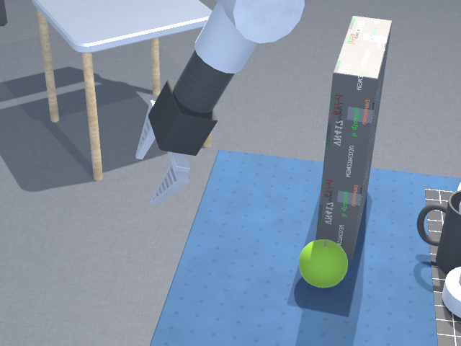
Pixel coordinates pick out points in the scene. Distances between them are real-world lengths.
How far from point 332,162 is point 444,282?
0.748 ft

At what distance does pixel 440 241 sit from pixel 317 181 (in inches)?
10.02

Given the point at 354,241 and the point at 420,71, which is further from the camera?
the point at 420,71

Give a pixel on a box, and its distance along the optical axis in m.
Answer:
[352, 130], 1.065 m

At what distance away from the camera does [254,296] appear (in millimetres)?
1124

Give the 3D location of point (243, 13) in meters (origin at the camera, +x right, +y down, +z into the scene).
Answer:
(0.011, -0.129, 0.660)

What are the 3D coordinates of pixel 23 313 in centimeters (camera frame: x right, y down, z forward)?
(-51.4, 34.9, 201.8)

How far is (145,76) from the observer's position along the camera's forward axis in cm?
301.5

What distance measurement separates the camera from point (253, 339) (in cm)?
105.9

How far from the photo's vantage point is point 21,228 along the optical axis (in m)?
2.287

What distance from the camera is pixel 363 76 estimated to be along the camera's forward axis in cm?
101.7

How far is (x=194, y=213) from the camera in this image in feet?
7.727

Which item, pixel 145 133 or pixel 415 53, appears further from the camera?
pixel 415 53

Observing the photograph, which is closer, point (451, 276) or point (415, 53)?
point (451, 276)

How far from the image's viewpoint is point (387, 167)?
2.563 metres

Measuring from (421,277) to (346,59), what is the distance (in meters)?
0.339

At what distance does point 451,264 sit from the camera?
115.5 centimetres

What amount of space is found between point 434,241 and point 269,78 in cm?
189.4
